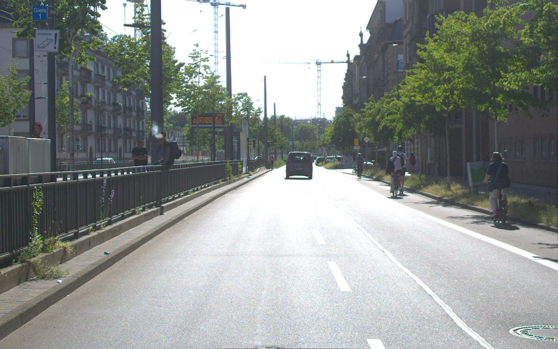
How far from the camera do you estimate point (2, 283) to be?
9.66 m

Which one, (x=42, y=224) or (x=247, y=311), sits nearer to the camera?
(x=247, y=311)

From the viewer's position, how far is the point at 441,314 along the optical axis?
32.5ft

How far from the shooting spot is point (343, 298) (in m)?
11.0

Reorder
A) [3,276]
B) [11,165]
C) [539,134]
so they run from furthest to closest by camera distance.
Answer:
[539,134], [11,165], [3,276]

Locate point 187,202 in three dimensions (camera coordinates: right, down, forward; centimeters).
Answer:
(-244, 85, 2718)

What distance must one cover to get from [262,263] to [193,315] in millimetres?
4714

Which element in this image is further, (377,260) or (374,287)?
(377,260)

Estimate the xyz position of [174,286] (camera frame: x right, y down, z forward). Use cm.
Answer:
(-122, 135, 1180)

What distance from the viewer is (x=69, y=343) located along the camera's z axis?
8.11 metres

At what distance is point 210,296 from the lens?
431 inches

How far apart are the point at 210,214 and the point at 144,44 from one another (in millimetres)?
6839

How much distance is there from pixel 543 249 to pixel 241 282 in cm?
682

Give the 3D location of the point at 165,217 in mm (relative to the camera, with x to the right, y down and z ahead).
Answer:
(-2503, 1034, 22254)

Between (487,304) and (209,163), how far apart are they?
24817 mm

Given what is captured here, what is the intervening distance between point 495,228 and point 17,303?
14660 mm

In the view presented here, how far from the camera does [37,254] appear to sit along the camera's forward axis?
11173 millimetres

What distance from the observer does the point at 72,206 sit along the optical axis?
13440 millimetres

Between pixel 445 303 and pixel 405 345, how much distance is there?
94.4 inches

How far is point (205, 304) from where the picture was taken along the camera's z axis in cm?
1040

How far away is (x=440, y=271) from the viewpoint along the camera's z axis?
1358 centimetres

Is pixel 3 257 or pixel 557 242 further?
pixel 557 242

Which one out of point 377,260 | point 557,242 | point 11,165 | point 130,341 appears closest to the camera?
point 130,341
